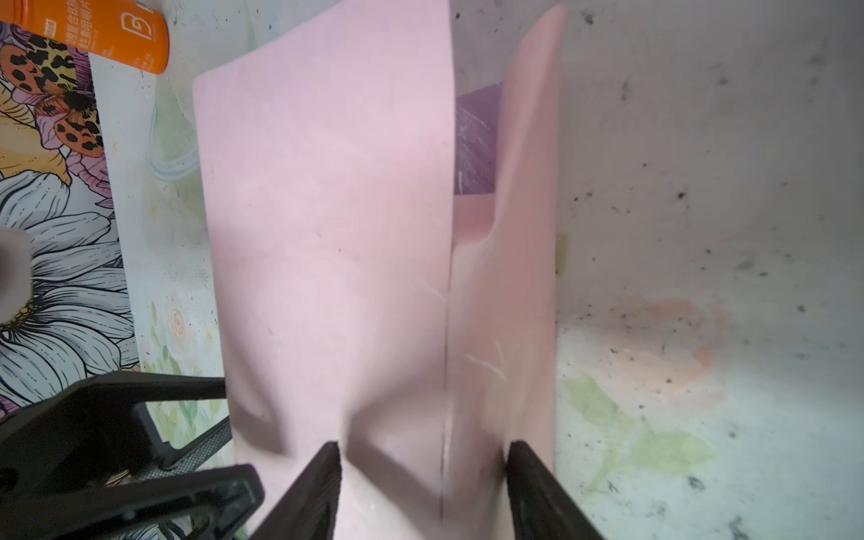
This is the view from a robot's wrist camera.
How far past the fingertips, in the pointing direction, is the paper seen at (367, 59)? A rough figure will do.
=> 1 inch.
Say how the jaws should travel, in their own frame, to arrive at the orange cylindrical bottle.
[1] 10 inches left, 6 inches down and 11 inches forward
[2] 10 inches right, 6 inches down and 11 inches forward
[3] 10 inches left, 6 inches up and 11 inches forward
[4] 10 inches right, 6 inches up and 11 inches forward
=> 3
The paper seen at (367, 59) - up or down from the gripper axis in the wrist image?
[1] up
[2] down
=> 1
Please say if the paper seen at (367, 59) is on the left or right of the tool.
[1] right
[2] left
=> 2
